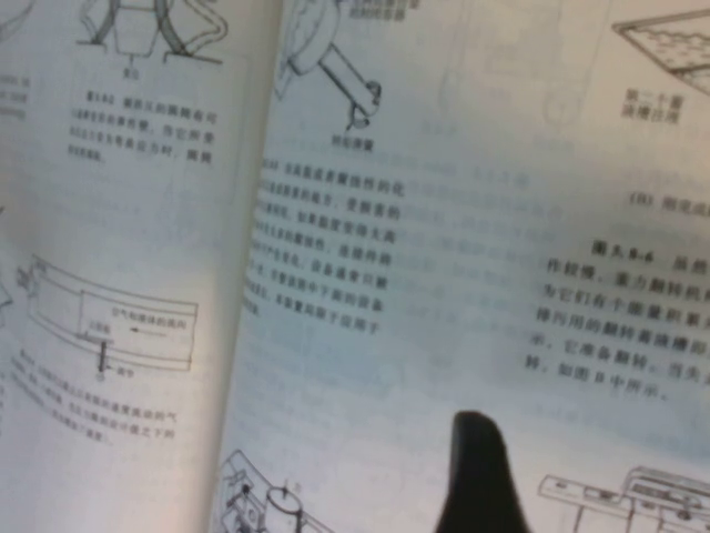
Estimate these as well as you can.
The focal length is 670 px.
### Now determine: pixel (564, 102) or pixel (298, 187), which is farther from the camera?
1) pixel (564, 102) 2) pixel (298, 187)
2)

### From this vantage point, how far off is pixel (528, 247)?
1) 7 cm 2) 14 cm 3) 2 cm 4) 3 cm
2)

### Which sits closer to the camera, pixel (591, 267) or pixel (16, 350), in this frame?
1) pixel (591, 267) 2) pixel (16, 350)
1)

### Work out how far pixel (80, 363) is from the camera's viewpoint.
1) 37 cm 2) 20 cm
2)

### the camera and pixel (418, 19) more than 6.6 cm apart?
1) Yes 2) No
1)

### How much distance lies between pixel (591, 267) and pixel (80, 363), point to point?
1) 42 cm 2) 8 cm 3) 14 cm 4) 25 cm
3)

